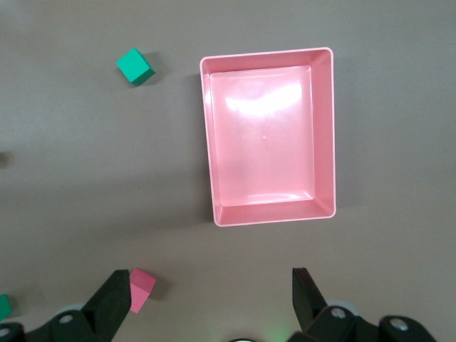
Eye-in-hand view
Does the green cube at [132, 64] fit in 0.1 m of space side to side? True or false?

true

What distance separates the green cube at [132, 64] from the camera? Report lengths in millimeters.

about 545 mm

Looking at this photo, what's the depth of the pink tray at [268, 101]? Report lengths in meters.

about 0.604 m

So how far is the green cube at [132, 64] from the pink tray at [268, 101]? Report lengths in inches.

about 11.4 in

